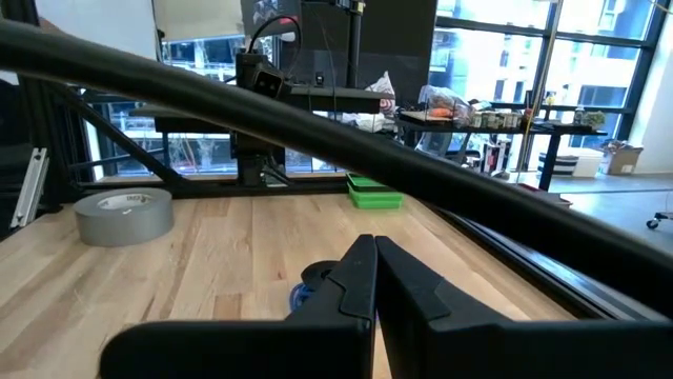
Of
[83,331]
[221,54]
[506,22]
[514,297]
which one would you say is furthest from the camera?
[506,22]

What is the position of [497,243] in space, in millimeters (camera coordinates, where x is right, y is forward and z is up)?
(243, 529, -83)

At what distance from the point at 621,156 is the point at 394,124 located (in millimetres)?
3690

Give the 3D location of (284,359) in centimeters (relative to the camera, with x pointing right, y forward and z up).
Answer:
(-0.6, 3.4, -1.7)

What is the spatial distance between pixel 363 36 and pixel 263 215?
336.2cm

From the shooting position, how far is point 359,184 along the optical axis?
74.1 cm

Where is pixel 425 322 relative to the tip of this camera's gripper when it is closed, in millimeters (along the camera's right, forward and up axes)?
(3, -52, -4)

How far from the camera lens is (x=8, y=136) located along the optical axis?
1.481 metres

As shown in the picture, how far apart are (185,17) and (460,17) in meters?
2.985

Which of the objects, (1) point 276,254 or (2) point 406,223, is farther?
(2) point 406,223

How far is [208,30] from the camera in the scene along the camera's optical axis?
3.127 metres

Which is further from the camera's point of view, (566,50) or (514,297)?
(566,50)

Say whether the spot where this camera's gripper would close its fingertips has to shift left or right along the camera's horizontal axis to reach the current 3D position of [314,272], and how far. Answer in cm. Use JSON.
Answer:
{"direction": "left", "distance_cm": 4.3}

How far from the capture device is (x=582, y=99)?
4.558 m

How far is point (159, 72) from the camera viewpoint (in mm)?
56

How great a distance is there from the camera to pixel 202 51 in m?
3.162

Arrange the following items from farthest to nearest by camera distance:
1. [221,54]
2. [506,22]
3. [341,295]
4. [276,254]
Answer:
[506,22] > [221,54] > [276,254] > [341,295]

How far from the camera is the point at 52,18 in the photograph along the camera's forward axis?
2.319m

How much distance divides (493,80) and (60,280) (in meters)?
4.661

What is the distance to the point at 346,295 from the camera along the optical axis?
0.215 feet

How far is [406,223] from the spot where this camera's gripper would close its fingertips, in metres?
0.536

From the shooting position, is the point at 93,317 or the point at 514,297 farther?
the point at 514,297

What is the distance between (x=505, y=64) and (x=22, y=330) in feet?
15.823

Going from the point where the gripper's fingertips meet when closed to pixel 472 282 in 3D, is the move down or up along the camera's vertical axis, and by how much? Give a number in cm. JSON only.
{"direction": "down", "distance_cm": 10.4}

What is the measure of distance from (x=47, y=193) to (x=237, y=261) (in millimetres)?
458

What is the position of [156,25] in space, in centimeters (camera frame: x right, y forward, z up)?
(-168.1, 302.0, 148.4)

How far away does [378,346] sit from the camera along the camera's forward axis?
1.090ft
